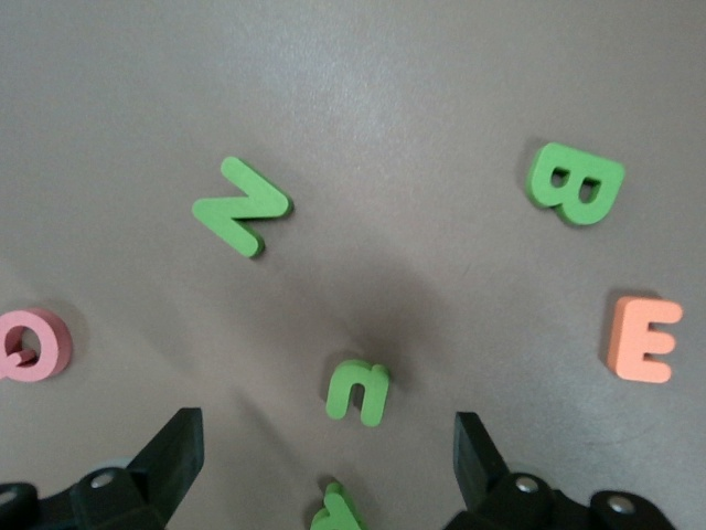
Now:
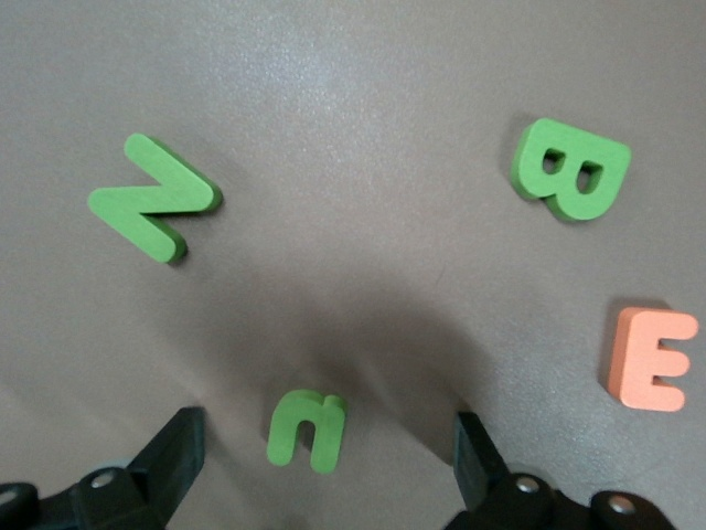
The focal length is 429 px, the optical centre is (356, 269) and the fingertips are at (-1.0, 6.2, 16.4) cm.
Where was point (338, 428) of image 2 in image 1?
[383, 389]
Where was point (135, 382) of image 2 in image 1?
[221, 352]
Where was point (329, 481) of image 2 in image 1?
[374, 434]
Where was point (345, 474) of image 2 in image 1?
[388, 428]
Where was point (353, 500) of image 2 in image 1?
[394, 451]
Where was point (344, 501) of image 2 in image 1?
[386, 452]
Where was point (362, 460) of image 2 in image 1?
[402, 417]
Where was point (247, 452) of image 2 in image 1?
[309, 409]
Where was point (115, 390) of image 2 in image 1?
[206, 357]
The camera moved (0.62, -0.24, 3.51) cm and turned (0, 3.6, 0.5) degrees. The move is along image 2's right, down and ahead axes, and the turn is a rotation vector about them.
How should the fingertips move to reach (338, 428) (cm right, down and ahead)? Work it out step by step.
In image 1: (383, 389)
Lens distortion: small
Corrected for the turn = (383, 389) rotated by (0, -3.6, -0.5) degrees = (357, 389)
Parallax in y = 389 - 428 = -39 px
Pixels from centre = 389 - 269 = 120 px
Depth = (focal length · move down - pixels from centre · move ahead) / parallax = (429 · (-0.24) - 120 · 3.51) / (-39) = (-102.96 - 421.2) / (-39) = -524.16 / (-39) = 13.4 cm
Right of the camera = (x - centre x) · depth / focal length = (338 - 356) · 13.4 / 429 = -0.6 cm
Down from the camera = (y - centre y) · depth / focal length = (428 - 269) · 13.4 / 429 = 5.0 cm
Offset = (right, down, depth) - fingertips = (-0.6, 5.0, 13.4) - (-1.0, 6.2, 16.4) = (0.4, -1.2, -3.0) cm
Is that point where the fingertips would close? maybe
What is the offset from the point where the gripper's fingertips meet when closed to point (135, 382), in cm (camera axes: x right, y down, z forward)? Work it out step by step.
In image 1: (221, 352)
Lens distortion: small
Corrected for the turn = (221, 352) rotated by (0, -3.6, -0.5) degrees = (191, 355)
Parallax in x = 191 - 135 = 56 px
Pixels from centre = 191 - 356 = -165 px
Depth = (focal length · move right - pixels from centre · move ahead) / parallax = (429 · 0.62 - (-165) · 3.51) / 56 = (265.98 - (-579.15)) / 56 = 845.13 / 56 = 15.1 cm
Right of the camera = (x - centre x) · depth / focal length = (135 - 356) · 15.1 / 429 = -7.8 cm
Down from the camera = (y - centre y) · depth / focal length = (382 - 269) · 15.1 / 429 = 4.0 cm
Offset = (right, down, depth) - fingertips = (-7.8, 4.0, 15.1) - (-1.0, 6.2, 16.4) = (-6.8, -2.2, -1.3) cm
Is that point where the fingertips would close? no
